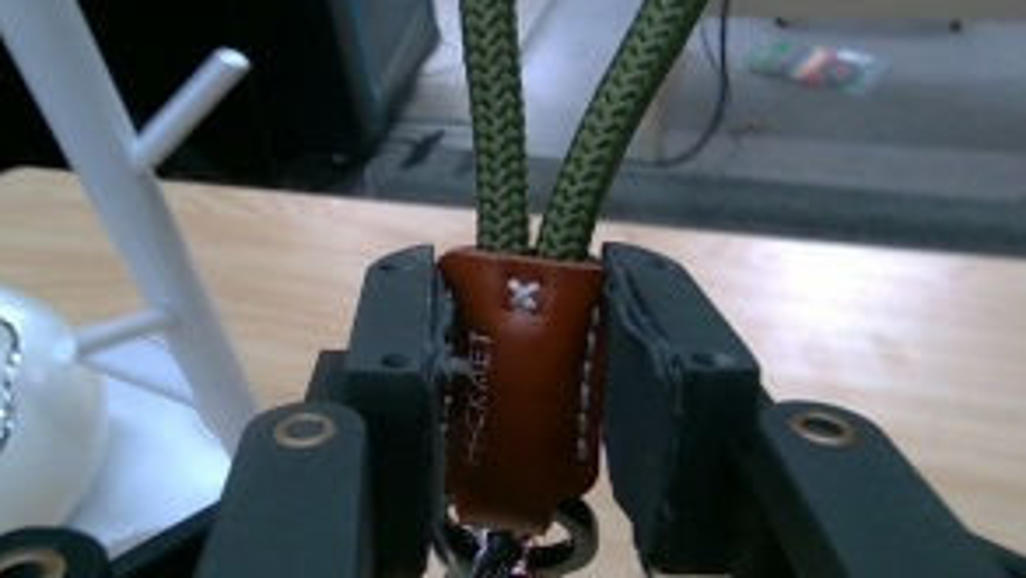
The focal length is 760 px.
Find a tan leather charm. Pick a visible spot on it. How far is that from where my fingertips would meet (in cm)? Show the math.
Where the fingertips would meet: pixel (516, 327), depth ≈ 11.2 cm
Tan leather charm: pixel (527, 299), depth ≈ 9.5 cm
Forward = object depth - fingertip depth = 9.5 - 11.2 = -1.7 cm
Right of the fingertips ≈ 0.0 cm
Down from the fingertips ≈ -0.5 cm
Total distance = √(forward² + right² + down²) = √((-1.7)² + 0.0² + (-0.5)²) = 1.8 cm
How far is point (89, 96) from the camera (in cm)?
19.6
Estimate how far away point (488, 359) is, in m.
0.096
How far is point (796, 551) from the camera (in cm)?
6.3
